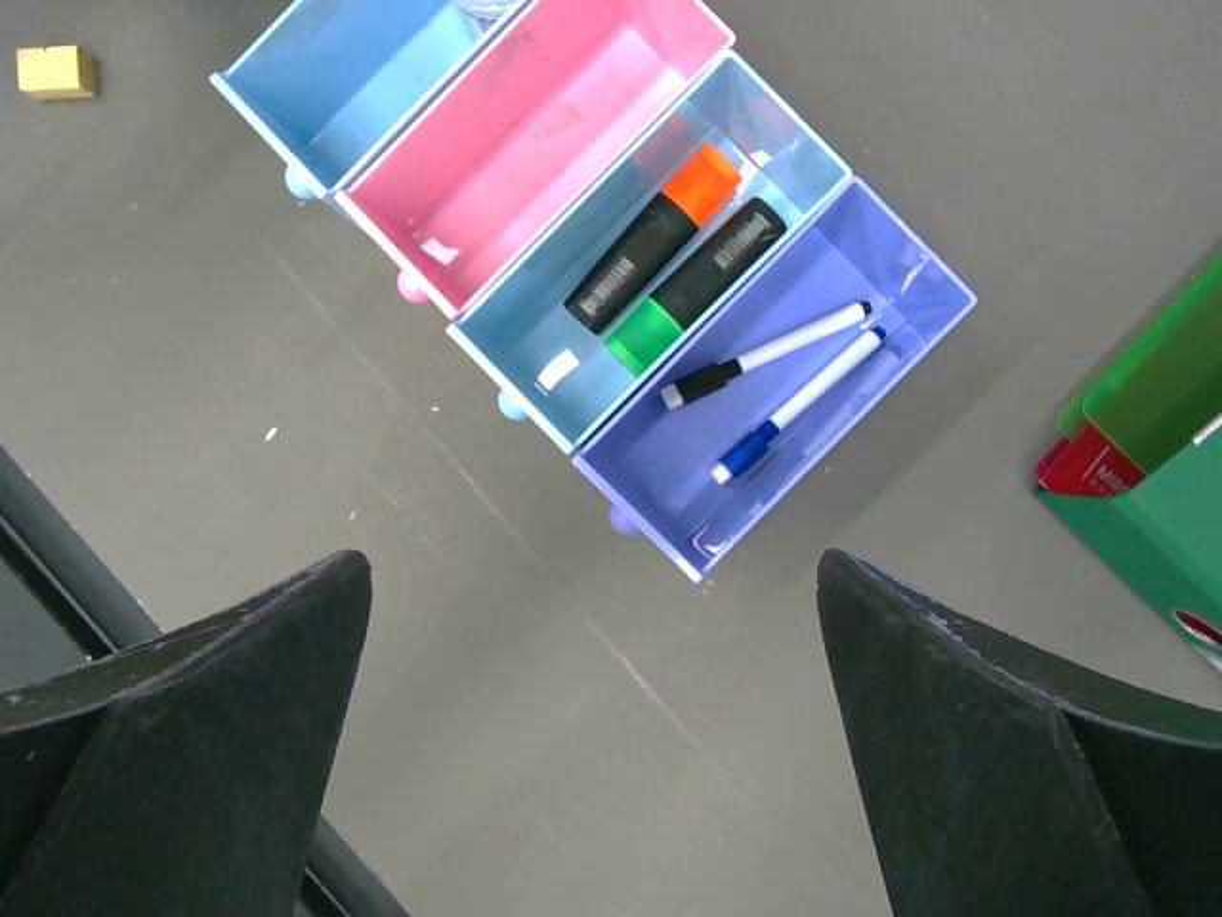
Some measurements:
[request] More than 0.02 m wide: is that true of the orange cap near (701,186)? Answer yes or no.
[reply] yes
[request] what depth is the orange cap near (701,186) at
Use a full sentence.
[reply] Measured from the camera, the orange cap near (701,186) is 36.4 cm away.
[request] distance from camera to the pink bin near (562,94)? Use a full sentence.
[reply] The estimated depth of the pink bin near (562,94) from the camera is 37.9 cm.
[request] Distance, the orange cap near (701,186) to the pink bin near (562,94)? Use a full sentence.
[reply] As the crow flies, the orange cap near (701,186) to the pink bin near (562,94) is 8.8 cm.
